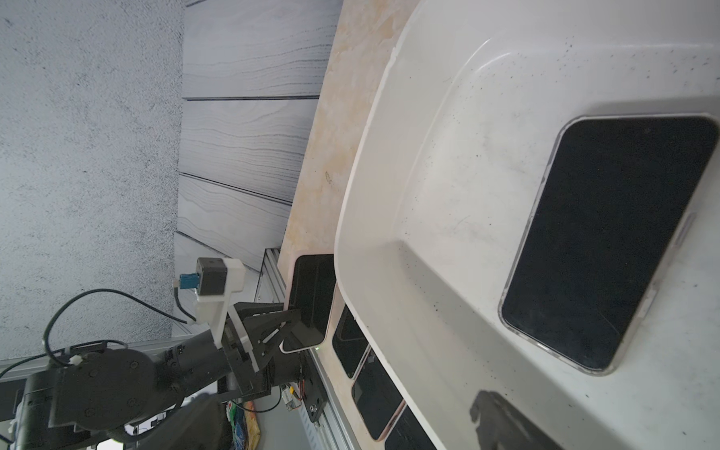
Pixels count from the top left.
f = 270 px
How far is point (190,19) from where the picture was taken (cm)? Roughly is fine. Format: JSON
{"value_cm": 44}
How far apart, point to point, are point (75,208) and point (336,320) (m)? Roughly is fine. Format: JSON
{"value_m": 0.50}
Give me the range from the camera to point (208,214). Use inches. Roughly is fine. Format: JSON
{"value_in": 23}
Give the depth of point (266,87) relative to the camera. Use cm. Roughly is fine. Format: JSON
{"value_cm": 52}
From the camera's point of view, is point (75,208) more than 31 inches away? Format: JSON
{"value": false}
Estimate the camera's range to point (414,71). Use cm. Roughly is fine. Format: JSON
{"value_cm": 25}
